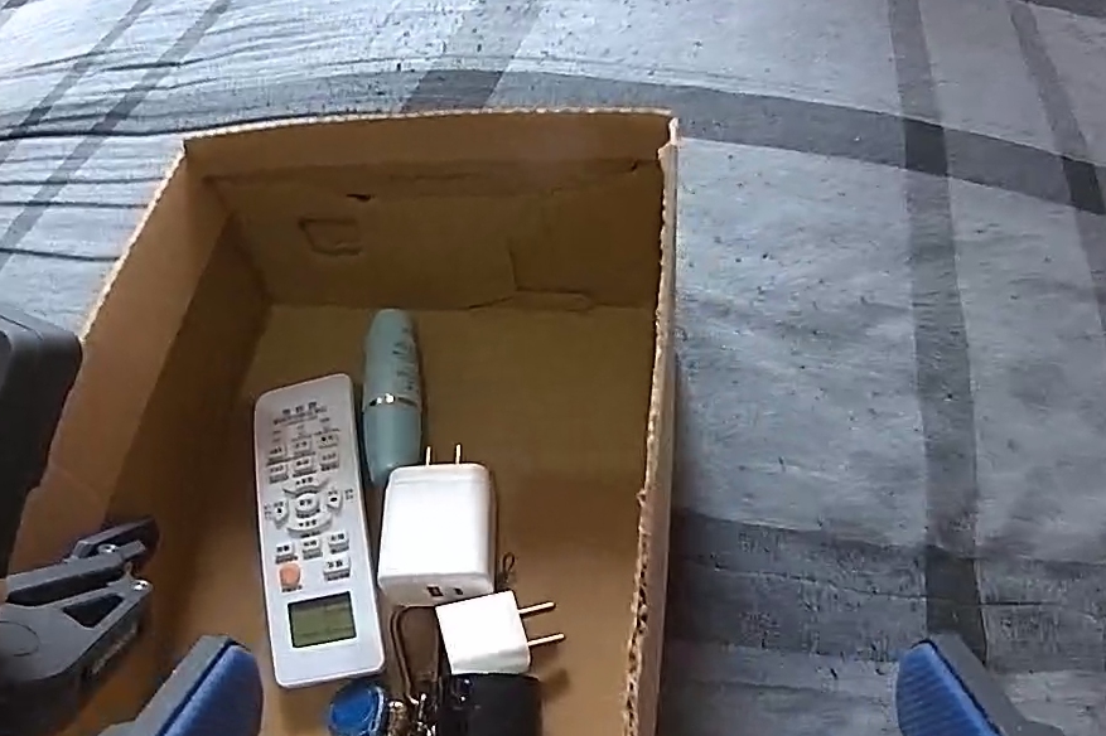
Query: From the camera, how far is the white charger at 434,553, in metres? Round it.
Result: 0.28 m
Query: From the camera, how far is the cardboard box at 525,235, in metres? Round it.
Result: 0.34 m
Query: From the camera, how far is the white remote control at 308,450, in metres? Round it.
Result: 0.32 m
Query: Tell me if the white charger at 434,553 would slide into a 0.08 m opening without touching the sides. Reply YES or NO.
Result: YES
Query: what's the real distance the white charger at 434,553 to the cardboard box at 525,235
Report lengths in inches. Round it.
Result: 6 in
